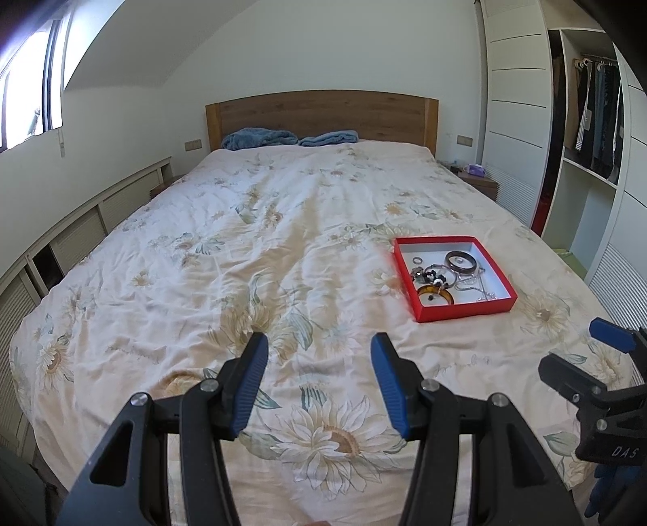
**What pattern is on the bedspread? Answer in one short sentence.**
It has a pattern of large flowers and leaves.

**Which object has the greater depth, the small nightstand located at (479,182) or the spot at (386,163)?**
the small nightstand located at (479,182)

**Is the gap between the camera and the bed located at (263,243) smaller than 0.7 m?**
yes

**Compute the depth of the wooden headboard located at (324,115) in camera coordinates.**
1.611 m

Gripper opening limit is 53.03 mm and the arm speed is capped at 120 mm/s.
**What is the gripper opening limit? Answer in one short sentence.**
The gripper opening limit is 53.03 mm.

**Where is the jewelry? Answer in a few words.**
in the red box

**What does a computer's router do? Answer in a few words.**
forwards data between networks

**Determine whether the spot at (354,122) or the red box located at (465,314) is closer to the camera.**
the red box located at (465,314)

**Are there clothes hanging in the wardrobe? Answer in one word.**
Yes

